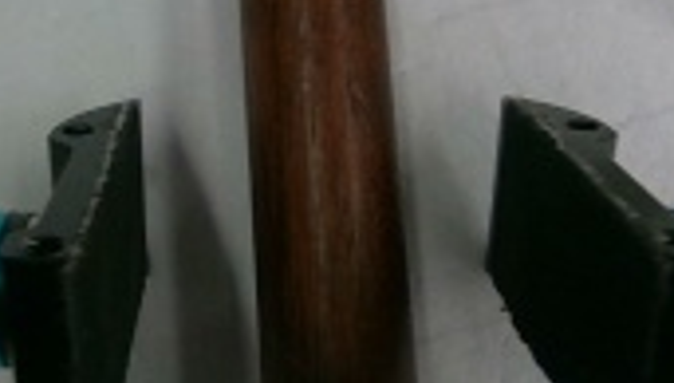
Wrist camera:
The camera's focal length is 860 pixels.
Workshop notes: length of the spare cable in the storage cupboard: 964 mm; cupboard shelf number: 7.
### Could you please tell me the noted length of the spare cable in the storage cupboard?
964 mm

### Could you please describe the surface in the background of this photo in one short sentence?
It is a plain, pale grey or whitish surface with a few faint marks.

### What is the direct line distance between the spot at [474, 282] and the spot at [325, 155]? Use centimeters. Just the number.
2.9

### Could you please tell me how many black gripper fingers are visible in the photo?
Two gripper fingers

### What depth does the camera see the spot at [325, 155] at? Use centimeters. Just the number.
9.8

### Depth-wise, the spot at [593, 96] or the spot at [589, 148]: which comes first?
spot at [589, 148]

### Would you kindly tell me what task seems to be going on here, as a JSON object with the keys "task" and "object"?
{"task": "positioning the open gripper around an object, possibly to grasp it", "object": "brown rod-like object"}

